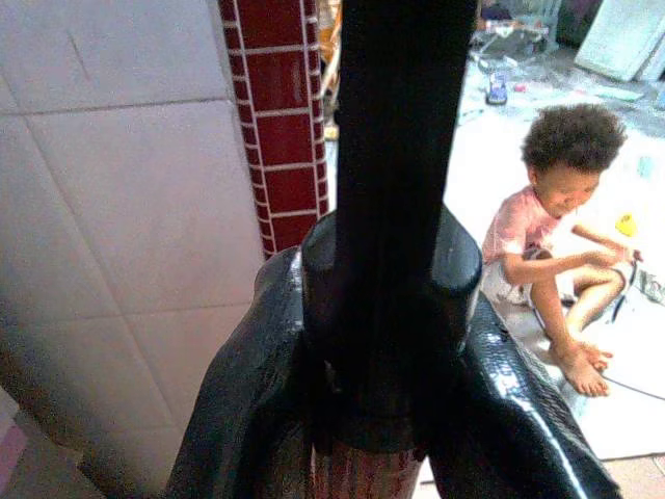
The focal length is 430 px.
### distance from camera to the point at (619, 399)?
About 91.2 centimeters

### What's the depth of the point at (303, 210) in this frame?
About 41.7 centimeters

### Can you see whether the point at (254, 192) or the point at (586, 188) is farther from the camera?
The point at (586, 188)

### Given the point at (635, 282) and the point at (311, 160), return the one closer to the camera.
The point at (311, 160)

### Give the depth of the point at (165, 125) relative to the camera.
About 36.4 centimeters

